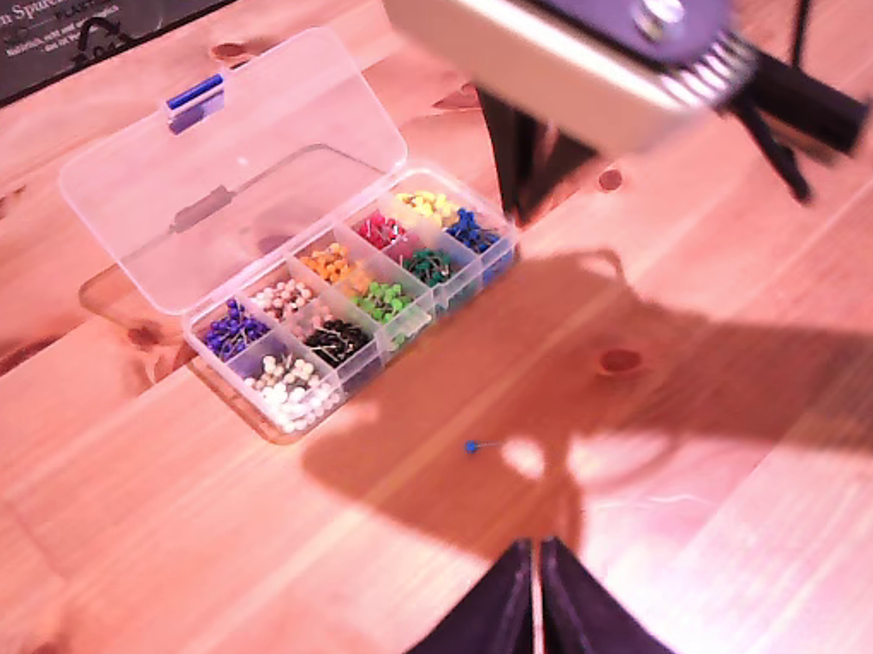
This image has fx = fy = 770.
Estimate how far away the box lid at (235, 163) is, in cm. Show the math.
True span ≈ 12.9 cm
Opposite edges: (108, 249), (362, 78)
Apparent span = √((362 - 108)² + (249 - 78)²) = 306 px
Depth = focal length · true span / apparent span = 770 · 12.9 / 306 = 32.5 cm
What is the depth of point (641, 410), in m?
0.290
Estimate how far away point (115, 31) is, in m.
0.403
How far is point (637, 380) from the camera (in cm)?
29.7
